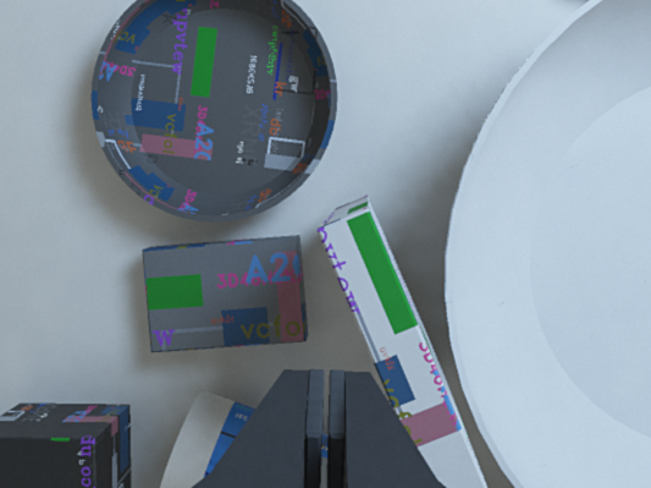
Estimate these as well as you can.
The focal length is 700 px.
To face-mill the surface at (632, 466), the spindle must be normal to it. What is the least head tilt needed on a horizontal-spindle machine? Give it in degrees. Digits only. 53
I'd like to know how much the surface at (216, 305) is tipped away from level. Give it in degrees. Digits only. 0
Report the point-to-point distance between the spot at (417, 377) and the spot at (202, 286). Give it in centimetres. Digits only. 13.8
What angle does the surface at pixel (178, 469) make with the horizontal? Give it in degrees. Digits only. 5
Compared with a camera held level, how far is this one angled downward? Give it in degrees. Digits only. 83
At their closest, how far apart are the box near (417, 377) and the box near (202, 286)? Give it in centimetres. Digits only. 2.0
